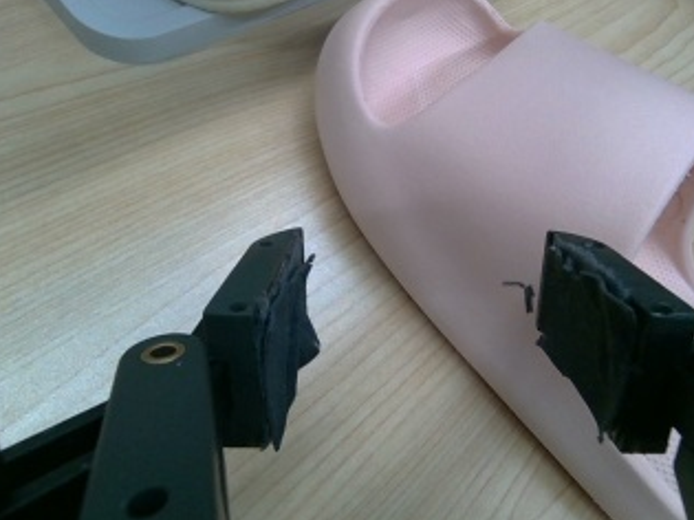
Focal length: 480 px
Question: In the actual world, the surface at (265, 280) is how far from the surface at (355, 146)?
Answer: 9.0cm

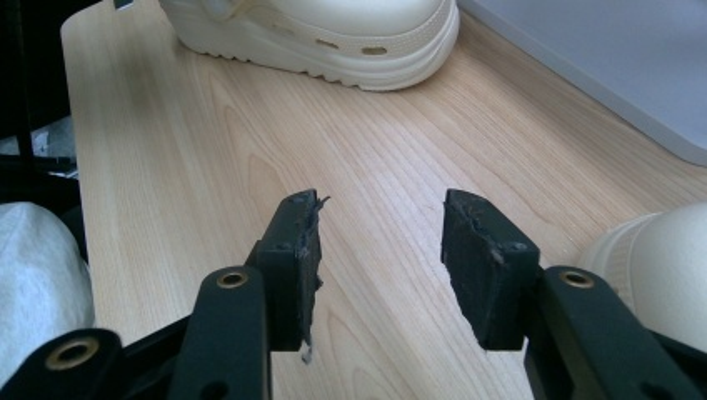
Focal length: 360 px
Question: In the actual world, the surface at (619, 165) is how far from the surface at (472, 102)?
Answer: 9.5cm

